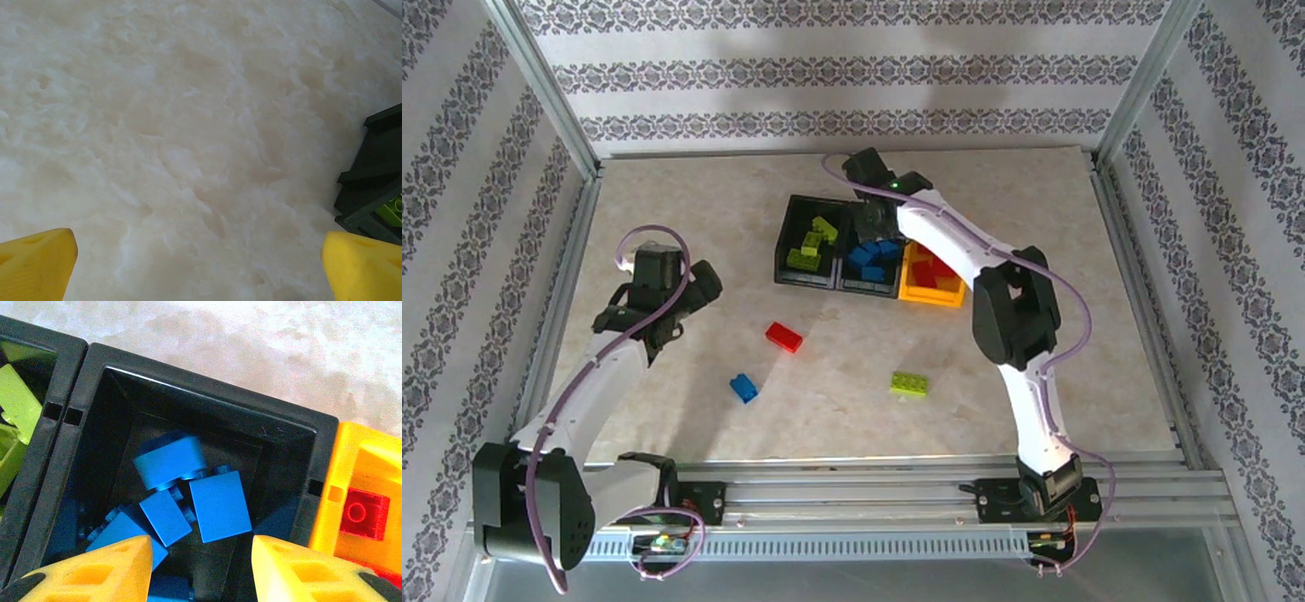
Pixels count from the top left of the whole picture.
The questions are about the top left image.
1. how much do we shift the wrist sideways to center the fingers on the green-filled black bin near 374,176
Right: 16.2 centimeters.
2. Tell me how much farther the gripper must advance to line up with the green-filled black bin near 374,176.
Roughly 12.6 centimeters.
